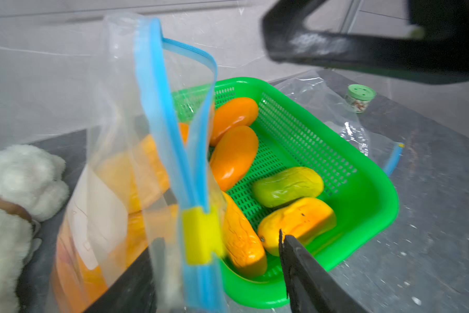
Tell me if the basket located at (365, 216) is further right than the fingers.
Yep
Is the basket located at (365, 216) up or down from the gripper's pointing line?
Down
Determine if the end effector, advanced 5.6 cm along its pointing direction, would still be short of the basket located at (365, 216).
Yep
